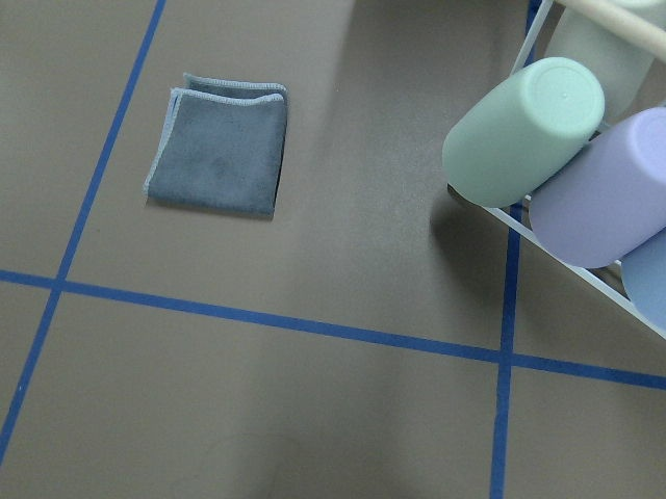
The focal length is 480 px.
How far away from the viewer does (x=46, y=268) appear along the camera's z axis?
448mm

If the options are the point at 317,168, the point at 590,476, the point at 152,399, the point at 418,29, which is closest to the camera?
the point at 590,476

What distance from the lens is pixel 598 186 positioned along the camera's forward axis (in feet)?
0.97

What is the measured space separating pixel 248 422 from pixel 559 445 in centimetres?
24.4

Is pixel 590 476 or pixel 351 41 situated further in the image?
pixel 351 41

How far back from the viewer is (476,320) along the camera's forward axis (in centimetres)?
40.1

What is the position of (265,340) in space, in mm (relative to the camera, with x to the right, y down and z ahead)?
(-58, 79, 411)

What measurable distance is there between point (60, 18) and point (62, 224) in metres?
0.25

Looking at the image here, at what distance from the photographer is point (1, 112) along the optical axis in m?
0.51

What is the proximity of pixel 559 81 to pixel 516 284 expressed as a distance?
178 mm

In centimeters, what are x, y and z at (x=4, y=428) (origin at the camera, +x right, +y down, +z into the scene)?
(-28.0, 15.4, 40.6)

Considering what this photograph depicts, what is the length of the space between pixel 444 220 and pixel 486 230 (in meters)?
0.04

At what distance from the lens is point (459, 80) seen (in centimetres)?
47.2

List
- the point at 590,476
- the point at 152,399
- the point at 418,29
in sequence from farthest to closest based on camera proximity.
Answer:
1. the point at 418,29
2. the point at 152,399
3. the point at 590,476

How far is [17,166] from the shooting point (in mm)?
484

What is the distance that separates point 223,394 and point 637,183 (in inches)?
13.19

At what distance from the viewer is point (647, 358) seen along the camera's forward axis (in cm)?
38.1

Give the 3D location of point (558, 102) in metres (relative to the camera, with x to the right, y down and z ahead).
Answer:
(0.133, -0.087, 0.286)

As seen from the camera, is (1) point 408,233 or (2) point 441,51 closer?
(1) point 408,233

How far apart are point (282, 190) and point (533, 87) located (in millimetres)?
238

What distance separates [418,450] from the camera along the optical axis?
37.5 centimetres

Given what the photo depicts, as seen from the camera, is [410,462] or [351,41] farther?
[351,41]

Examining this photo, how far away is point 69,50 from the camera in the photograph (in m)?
0.52
